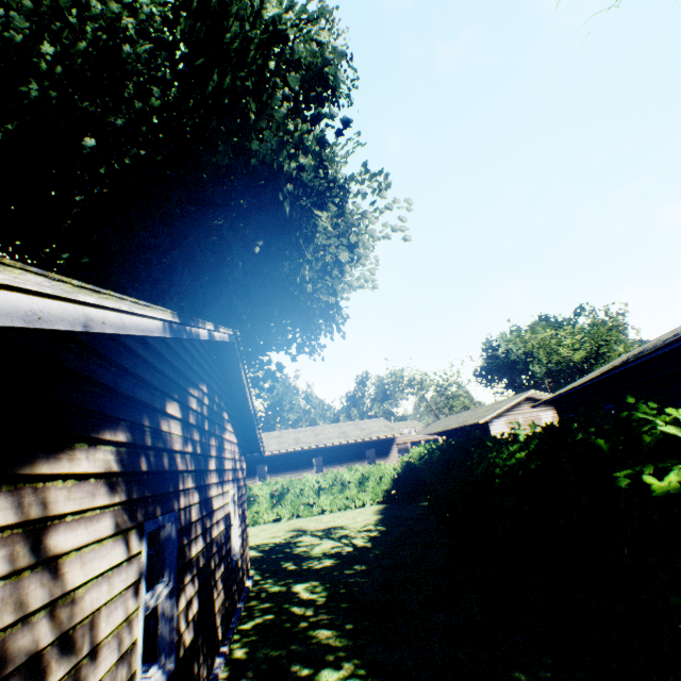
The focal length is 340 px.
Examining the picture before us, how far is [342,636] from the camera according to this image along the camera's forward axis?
6.13 meters

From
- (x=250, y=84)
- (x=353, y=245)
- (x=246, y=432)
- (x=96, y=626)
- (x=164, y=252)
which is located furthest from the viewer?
(x=353, y=245)

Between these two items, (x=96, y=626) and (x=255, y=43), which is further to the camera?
(x=255, y=43)

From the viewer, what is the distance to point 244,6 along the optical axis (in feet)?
21.7

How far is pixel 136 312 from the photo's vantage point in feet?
7.07

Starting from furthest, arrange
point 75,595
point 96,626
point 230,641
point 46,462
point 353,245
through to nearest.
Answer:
point 353,245
point 230,641
point 96,626
point 75,595
point 46,462

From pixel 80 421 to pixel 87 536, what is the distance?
0.83m

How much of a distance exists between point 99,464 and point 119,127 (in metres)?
8.26

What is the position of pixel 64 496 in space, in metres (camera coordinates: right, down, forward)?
(-1.82, 1.03, 2.24)

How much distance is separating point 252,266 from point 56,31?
8265 mm

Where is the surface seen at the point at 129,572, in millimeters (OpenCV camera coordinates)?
(-1862, 2050, 3002)

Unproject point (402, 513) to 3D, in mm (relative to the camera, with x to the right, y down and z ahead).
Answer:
(3142, 8728, 17188)

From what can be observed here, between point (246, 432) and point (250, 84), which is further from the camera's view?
point (246, 432)

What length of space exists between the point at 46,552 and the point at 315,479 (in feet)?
66.9

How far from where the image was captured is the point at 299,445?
1216 inches

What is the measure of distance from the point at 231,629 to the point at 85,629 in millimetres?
5629

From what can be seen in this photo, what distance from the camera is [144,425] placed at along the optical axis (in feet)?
11.8

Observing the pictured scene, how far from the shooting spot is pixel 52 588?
2.07m

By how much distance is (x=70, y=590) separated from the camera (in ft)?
7.30

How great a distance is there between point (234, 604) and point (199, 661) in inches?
119

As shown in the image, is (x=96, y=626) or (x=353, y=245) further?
(x=353, y=245)

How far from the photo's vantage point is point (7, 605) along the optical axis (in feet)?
5.73

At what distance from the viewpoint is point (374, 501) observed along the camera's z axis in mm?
21984
